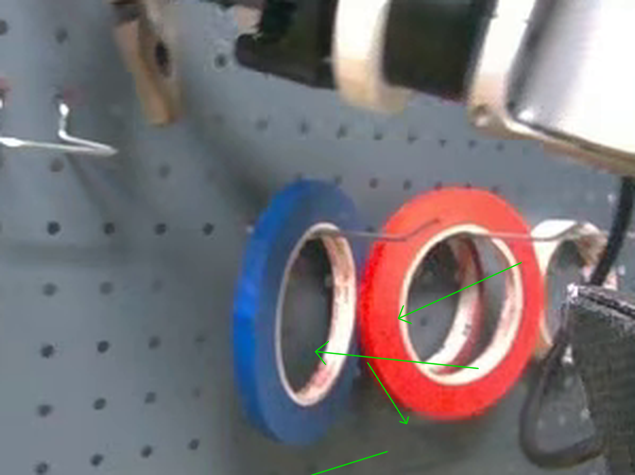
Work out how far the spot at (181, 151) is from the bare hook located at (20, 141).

The straight-line distance between the spot at (181, 151) and the bare hook located at (20, 141) is 2.9 inches.

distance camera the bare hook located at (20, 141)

The z-distance from the camera to the bare hook located at (20, 141) is 11.7 inches.

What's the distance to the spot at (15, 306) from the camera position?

The spot at (15, 306) lies at roughly 12.2 inches from the camera.

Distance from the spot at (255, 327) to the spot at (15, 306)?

The vector from the spot at (15, 306) to the spot at (255, 327) has a length of 3.9 inches.

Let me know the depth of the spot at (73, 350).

The distance from the camera to the spot at (73, 350) is 12.9 inches.

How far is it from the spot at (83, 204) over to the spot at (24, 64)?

The spot at (24, 64) lies at a distance from the spot at (83, 204) of about 2.3 inches.

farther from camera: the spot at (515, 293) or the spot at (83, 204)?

Given the spot at (515, 293) and the spot at (83, 204), the farther one from the lens is the spot at (515, 293).

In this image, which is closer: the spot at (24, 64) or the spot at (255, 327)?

Looking at the spot at (24, 64) and the spot at (255, 327), the camera sits closer to the spot at (24, 64).

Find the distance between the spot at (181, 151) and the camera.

The spot at (181, 151) is at a depth of 13.7 inches.

